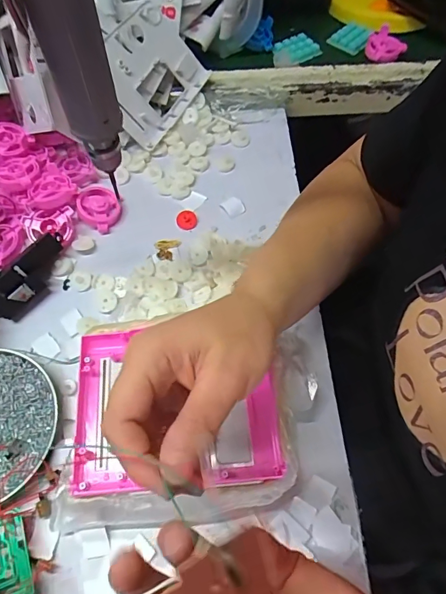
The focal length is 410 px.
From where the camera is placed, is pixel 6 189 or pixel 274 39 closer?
pixel 6 189

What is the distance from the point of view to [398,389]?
0.282 m

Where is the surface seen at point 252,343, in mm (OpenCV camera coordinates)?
(15, 25, 221)

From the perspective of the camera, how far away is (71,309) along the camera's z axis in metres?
0.421

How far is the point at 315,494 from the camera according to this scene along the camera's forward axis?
342mm

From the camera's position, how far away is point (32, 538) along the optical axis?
0.323 meters

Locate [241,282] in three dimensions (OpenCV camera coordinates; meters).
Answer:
(0.012, -0.009, 0.266)

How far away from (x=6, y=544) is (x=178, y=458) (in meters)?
0.218

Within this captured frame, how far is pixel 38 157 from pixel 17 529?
40.2 cm

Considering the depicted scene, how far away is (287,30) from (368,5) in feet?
0.451

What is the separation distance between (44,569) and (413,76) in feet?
2.272

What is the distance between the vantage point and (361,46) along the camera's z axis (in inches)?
24.01

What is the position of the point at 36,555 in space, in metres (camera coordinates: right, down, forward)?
(-0.148, 0.205, 0.318)

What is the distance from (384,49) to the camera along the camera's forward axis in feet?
1.944

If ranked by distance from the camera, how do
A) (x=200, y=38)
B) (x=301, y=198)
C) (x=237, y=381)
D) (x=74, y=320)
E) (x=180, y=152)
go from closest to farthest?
(x=237, y=381), (x=301, y=198), (x=74, y=320), (x=180, y=152), (x=200, y=38)

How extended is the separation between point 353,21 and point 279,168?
1.047 feet

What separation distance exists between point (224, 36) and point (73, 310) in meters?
0.431

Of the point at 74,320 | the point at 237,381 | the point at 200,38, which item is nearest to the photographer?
the point at 237,381

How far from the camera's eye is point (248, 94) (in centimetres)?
55.5

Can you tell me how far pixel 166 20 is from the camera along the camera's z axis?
0.515 metres

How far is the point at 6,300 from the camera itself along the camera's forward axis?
401mm

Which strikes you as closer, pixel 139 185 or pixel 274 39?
pixel 139 185

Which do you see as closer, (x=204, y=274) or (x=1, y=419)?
(x=1, y=419)
